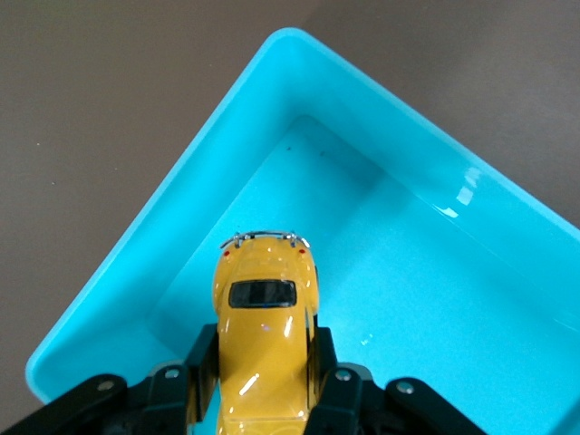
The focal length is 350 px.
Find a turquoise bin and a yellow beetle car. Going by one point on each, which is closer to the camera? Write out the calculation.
Turquoise bin: at (449, 271), depth ≈ 26.4 cm
Yellow beetle car: at (266, 280), depth ≈ 14.2 cm
Compare the depths: 14.2 < 26.4
Answer: yellow beetle car
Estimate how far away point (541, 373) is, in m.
0.255
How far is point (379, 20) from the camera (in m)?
0.270
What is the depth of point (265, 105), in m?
0.219
